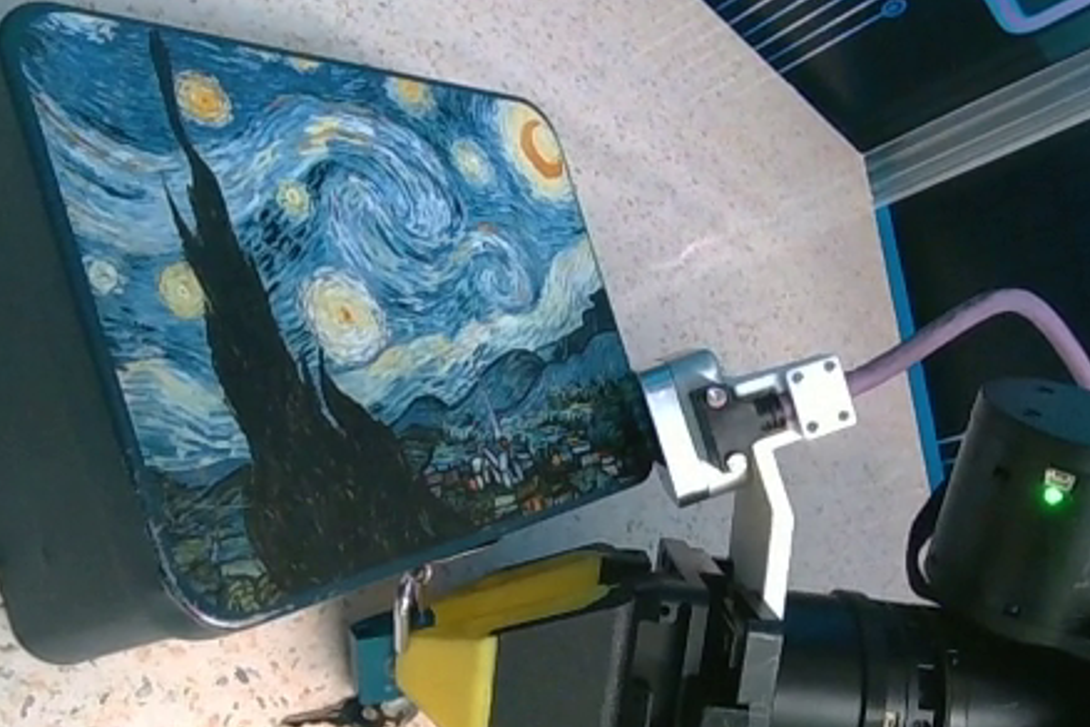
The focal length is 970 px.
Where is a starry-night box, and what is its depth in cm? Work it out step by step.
Location: (297, 287)
Opposite edges: (172, 28), (353, 592)
Size in the image = √((353 - 172)² + (592 - 28)²) = 592 px
Actual size ≈ 12.8 cm
Distance from the camera = focal length · actual size / size in the image = 970 · 12.8 / 592 = 21.0 cm
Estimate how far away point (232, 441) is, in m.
0.20
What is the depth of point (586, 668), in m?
0.25
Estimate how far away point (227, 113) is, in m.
0.21
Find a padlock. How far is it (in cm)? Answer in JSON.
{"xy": [357, 670], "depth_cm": 28.7}
